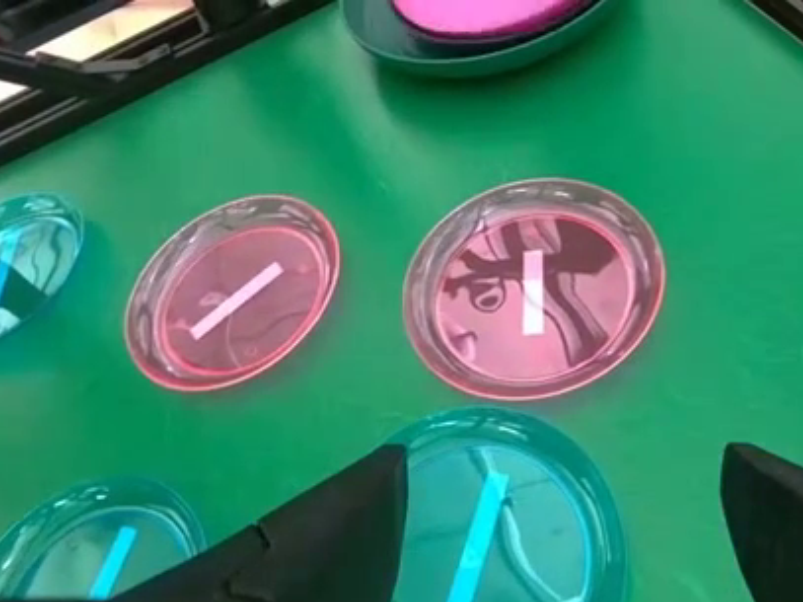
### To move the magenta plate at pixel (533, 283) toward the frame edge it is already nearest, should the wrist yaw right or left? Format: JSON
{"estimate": "left"}

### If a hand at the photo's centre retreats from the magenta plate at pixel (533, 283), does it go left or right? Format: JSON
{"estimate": "left"}

